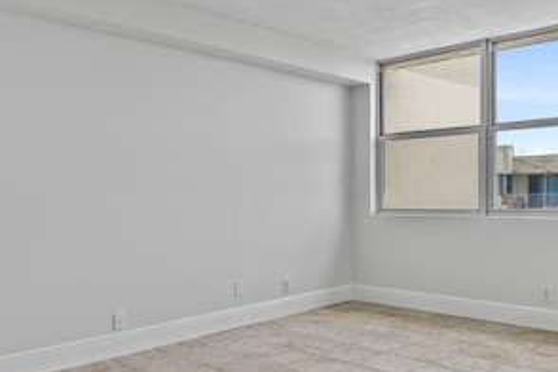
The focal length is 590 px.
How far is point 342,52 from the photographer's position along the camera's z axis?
575 cm

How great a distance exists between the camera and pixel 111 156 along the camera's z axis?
4279 millimetres

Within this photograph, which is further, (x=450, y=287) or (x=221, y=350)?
(x=450, y=287)

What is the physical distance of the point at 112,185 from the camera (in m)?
4.29

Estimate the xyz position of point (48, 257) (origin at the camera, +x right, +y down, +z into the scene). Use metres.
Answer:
(-1.53, 0.47, 3.94)

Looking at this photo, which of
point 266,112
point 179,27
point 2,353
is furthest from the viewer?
point 266,112

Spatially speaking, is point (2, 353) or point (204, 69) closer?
point (2, 353)

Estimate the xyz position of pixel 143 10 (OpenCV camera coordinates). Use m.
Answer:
(-0.95, -1.23, 4.15)

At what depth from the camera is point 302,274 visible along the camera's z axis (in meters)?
5.77

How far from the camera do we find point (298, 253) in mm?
5730

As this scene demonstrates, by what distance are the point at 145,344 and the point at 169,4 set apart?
8.25 ft

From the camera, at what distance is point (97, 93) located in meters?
4.21

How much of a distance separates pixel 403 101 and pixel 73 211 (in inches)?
142

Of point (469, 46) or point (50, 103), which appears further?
point (469, 46)

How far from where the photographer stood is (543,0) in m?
4.23

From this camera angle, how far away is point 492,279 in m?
5.21

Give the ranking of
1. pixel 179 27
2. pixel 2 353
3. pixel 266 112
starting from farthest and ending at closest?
pixel 266 112 → pixel 179 27 → pixel 2 353

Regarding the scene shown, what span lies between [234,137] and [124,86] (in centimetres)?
112

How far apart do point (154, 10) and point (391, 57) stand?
276 cm

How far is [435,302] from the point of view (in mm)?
5586

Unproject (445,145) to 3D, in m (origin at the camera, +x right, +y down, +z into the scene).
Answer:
(1.63, -0.40, 5.76)

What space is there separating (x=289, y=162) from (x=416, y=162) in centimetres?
137

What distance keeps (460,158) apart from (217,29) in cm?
262
